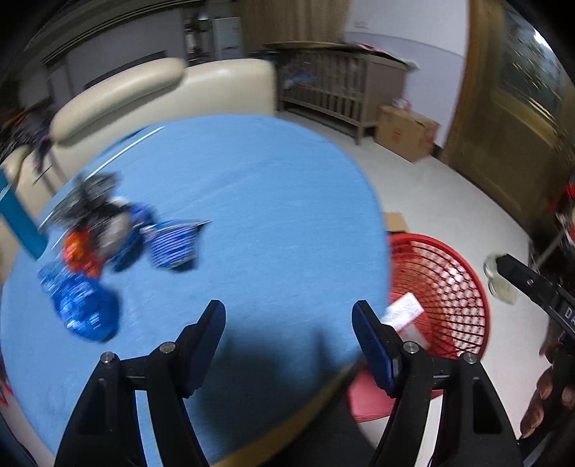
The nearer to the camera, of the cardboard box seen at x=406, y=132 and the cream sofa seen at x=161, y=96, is the cream sofa.
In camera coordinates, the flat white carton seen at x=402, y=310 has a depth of thirty-five centimetres.
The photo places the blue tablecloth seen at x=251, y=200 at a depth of twenty-nine centimetres.
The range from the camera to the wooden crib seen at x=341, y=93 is one hundred fifty-five centimetres.
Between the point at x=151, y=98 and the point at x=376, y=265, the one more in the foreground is the point at x=376, y=265.
